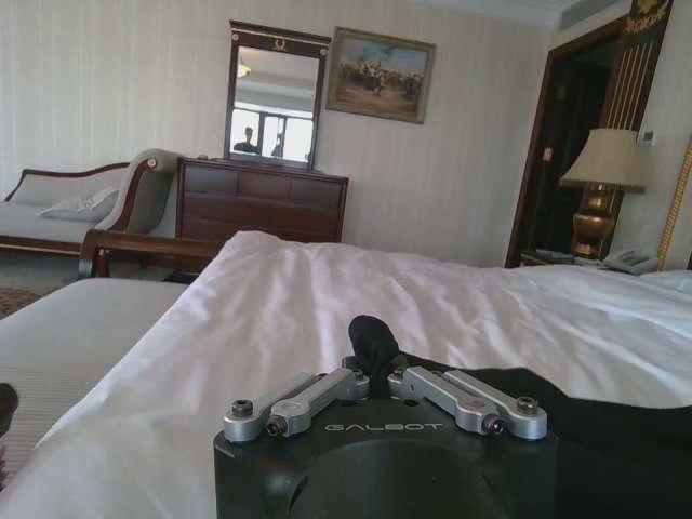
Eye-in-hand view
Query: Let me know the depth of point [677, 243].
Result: 7.1 feet
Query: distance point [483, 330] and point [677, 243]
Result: 6.4 feet
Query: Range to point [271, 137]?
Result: 10.8 feet
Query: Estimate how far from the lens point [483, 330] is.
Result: 2.7 feet
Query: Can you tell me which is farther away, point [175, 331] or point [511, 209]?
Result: Point [511, 209]
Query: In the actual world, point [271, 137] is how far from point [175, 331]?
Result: 9.6 feet
